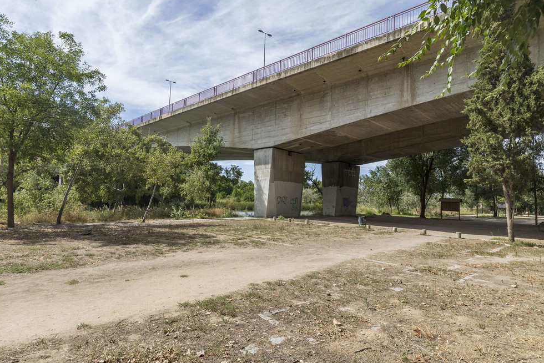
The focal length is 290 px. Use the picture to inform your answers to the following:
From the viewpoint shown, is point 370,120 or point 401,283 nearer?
point 401,283

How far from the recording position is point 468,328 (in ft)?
12.7

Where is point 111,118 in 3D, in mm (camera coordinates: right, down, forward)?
(-9918, -3903, 18185)

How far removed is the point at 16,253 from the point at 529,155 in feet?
61.8

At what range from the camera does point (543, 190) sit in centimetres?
2014

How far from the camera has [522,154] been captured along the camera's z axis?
12479 millimetres

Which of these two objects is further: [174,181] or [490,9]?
[174,181]

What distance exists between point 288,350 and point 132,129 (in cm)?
2620

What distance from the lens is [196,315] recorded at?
419 cm

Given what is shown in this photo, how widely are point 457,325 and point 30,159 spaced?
1717 cm

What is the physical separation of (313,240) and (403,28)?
39.2 ft

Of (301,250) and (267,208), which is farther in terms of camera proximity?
(267,208)

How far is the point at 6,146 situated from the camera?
13.0 m

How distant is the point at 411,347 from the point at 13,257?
31.3ft

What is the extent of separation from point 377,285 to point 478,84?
39.1ft

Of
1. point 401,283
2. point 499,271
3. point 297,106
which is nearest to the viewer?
point 401,283

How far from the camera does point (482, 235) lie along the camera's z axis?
54.9 feet

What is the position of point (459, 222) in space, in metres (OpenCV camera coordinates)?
(17.34, 3.83, 27.22)

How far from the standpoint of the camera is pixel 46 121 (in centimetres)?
1301

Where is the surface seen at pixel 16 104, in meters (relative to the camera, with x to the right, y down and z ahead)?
(-10.72, -3.25, 12.31)

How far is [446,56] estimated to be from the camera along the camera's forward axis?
1539cm

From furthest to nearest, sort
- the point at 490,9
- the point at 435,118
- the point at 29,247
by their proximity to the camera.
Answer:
the point at 435,118
the point at 29,247
the point at 490,9

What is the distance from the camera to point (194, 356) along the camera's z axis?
3.13m
